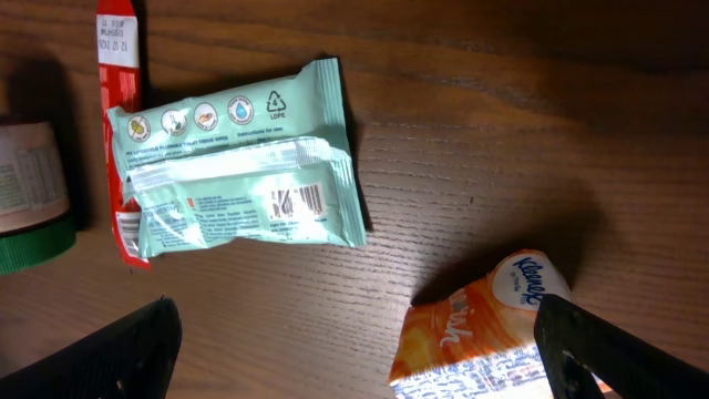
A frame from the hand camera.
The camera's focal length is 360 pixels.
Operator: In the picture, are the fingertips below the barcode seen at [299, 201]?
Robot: yes
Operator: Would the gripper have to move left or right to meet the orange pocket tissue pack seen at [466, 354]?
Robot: right
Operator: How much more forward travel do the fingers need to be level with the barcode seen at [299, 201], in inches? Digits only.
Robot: 3.1
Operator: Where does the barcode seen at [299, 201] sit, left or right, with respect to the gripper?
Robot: left
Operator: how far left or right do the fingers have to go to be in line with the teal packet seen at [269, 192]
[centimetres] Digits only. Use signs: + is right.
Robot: -3.9
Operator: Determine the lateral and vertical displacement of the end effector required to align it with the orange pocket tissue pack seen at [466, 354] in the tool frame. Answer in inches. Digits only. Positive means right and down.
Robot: [1.6, 1.2]
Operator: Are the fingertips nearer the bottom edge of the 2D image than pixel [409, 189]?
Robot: yes
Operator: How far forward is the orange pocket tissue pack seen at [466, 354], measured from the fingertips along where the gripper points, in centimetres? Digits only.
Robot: 1.9
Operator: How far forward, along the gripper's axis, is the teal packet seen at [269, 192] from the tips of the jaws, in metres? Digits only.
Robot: 0.083
